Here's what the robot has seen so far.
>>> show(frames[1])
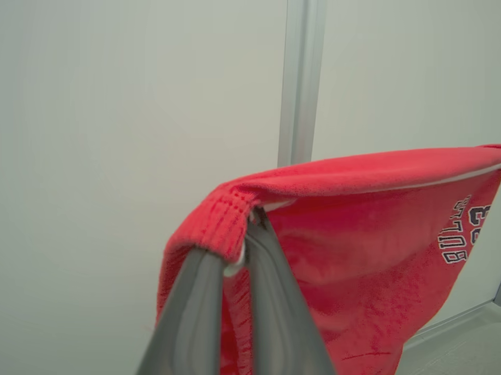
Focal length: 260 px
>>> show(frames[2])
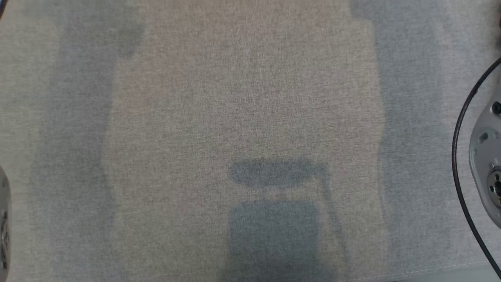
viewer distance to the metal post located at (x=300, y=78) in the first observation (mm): 409
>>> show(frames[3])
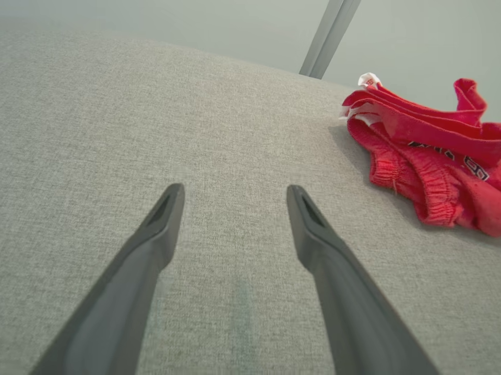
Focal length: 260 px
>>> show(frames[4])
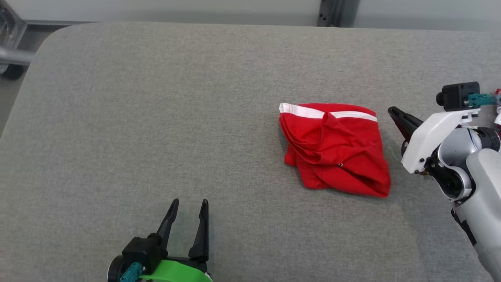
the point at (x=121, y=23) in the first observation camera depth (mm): 278
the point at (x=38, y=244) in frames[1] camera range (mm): 323
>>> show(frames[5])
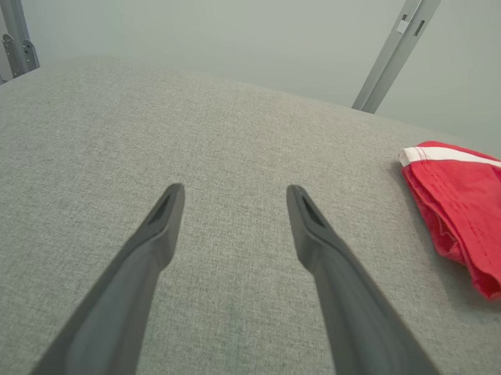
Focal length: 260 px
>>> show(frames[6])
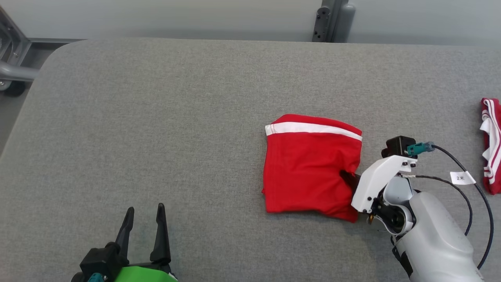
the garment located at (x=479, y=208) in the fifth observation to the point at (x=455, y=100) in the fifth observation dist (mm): 666
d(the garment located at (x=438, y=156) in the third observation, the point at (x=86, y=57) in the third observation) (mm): 352
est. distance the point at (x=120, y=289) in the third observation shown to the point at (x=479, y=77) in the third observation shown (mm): 1035
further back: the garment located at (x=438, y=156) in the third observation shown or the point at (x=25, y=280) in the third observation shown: garment located at (x=438, y=156) in the third observation shown
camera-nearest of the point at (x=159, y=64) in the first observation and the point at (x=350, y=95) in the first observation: point at (x=159, y=64) in the first observation
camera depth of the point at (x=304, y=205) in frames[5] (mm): 94
